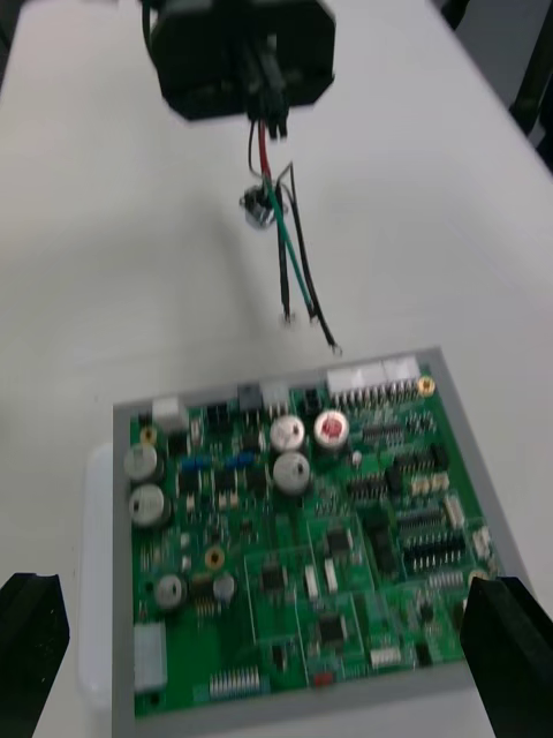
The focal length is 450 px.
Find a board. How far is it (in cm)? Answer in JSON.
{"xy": [386, 547], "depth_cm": 21.3}
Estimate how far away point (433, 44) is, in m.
0.686
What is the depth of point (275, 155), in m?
0.583
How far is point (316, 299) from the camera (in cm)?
45.2
